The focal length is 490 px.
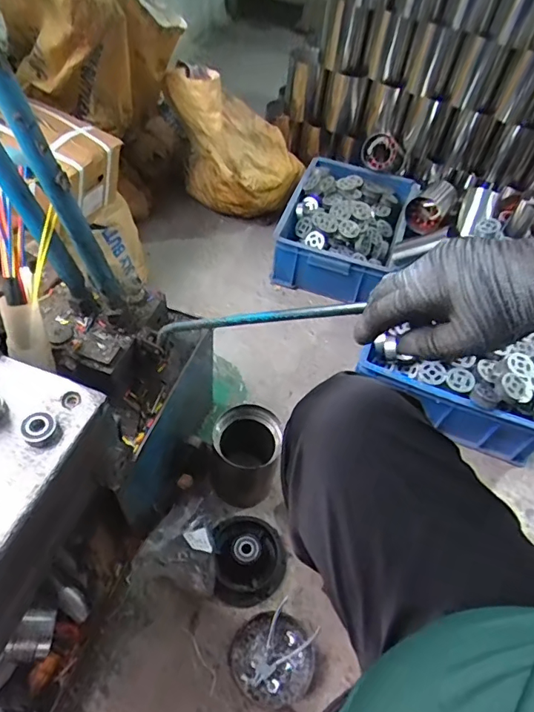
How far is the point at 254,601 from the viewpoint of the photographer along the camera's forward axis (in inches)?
32.15

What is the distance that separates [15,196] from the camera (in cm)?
54.3

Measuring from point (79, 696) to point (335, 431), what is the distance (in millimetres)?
623

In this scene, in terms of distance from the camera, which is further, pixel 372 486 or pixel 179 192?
pixel 179 192

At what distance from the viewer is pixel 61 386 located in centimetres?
52.3

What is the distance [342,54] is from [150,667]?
150.9 centimetres

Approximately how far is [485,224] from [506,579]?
3.087 ft

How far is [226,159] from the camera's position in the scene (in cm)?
119.7

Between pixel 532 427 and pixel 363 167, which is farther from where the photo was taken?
pixel 363 167

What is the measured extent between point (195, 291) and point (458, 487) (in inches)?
34.63

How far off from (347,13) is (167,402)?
1114 mm

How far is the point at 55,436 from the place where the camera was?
48.8cm

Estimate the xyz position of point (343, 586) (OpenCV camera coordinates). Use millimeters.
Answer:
(72, 217, 460)

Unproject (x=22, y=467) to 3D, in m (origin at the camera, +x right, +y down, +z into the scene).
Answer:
(-0.233, 0.106, 0.466)

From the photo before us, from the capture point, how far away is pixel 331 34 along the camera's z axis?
1351 mm

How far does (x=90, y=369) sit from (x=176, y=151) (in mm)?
965

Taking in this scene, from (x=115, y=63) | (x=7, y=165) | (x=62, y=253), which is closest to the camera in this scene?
(x=7, y=165)

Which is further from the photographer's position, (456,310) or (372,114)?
(372,114)

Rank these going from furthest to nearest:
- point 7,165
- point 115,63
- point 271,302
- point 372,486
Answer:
point 271,302 > point 115,63 > point 7,165 > point 372,486

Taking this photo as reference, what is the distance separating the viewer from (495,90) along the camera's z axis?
1.353m

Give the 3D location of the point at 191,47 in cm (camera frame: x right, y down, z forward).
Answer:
(-35.4, -145.1, 229.8)

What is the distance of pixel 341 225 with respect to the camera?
1224mm

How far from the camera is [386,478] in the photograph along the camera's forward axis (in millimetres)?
423
